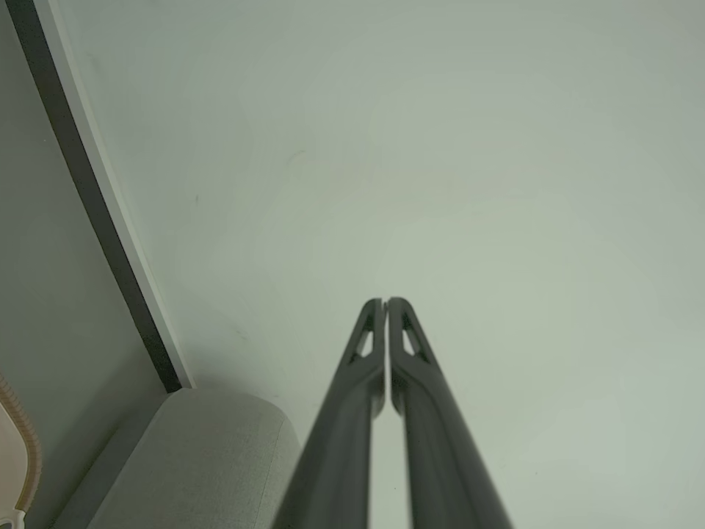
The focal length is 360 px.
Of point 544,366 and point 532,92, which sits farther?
point 544,366

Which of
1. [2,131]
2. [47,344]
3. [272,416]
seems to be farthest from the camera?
[272,416]

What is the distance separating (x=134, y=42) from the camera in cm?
52.0

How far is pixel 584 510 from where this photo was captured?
1020 millimetres

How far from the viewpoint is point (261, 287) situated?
71.0cm

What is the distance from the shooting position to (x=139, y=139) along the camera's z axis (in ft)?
1.922

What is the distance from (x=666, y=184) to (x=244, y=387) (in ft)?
3.052

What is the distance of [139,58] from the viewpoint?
1.736 ft

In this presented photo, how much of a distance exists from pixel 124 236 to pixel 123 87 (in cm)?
24.8

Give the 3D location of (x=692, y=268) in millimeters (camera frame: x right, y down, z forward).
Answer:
(627, 6, 602)

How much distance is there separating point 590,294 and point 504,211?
10.16 inches

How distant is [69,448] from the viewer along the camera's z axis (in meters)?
0.586

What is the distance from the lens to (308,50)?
511 mm

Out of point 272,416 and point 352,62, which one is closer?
point 352,62

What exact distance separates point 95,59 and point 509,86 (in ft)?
1.959

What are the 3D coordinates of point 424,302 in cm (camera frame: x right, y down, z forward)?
(14.4, 7.5, 70.2)

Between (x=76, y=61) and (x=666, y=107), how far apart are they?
866 millimetres

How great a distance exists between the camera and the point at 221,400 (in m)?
0.683

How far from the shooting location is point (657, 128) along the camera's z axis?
51.1 centimetres

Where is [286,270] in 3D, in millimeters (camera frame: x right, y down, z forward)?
(-124, 11, 686)

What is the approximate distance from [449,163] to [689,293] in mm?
539

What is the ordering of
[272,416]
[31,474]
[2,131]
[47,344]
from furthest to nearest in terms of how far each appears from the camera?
[272,416] → [47,344] → [2,131] → [31,474]
